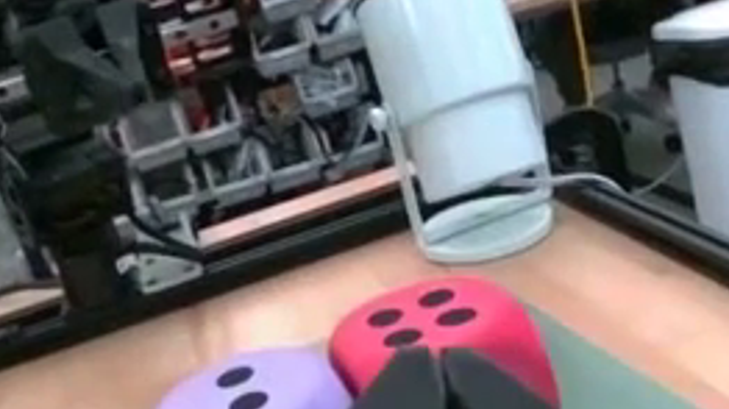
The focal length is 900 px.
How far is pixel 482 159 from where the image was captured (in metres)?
0.615

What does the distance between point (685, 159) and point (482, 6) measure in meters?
2.085

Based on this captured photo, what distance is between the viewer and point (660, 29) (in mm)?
2317

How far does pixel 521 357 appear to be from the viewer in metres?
0.369

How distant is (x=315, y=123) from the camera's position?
7.706 ft

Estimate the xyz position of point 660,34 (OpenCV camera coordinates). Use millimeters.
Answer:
(744, -426, 2313)

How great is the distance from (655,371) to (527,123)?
22.1 cm

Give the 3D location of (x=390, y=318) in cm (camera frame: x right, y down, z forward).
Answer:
(1.1, 5.1, 40.3)

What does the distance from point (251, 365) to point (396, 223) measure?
0.356 metres

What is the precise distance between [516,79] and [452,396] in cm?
54.8

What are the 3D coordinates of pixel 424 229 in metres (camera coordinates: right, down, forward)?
(0.043, 0.019, 0.666)

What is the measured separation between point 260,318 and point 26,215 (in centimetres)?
18.8

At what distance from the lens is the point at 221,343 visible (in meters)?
0.623

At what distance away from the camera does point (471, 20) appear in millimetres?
608

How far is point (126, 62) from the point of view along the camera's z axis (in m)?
0.444

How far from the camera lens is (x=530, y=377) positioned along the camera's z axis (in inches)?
14.45

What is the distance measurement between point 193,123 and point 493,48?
1810 mm

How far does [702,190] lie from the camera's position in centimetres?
237.9
